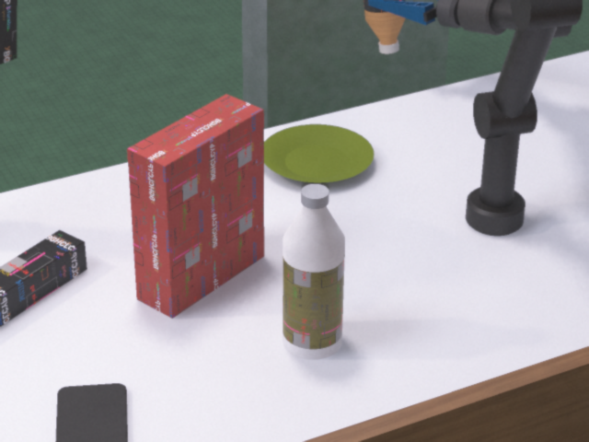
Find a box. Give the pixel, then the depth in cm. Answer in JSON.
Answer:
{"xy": [197, 203], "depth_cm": 169.0}

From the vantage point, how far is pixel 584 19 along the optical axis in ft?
14.720

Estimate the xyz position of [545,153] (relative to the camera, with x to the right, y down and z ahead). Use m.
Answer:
(0.348, -0.094, 2.056)

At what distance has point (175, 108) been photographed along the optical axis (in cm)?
401.0

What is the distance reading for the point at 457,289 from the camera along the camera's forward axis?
5.863 feet

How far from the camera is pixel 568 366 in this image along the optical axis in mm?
1279

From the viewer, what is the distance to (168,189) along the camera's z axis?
163.8 centimetres

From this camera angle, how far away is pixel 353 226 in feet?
6.235

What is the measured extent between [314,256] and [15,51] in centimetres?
76.9

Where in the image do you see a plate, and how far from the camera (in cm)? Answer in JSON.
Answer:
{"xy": [317, 153], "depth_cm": 204.3}

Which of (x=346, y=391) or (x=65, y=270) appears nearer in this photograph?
(x=346, y=391)

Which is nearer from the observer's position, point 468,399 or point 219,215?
point 468,399

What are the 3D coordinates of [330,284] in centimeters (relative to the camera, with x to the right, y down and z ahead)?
(4.0, 6.9, 162.1)

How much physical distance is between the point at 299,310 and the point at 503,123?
14.40 inches

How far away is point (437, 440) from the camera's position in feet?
4.074

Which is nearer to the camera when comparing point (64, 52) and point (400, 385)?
point (400, 385)

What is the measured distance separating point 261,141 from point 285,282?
0.645 feet

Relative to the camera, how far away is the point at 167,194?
1640mm

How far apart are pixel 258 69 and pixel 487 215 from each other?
1.506 meters
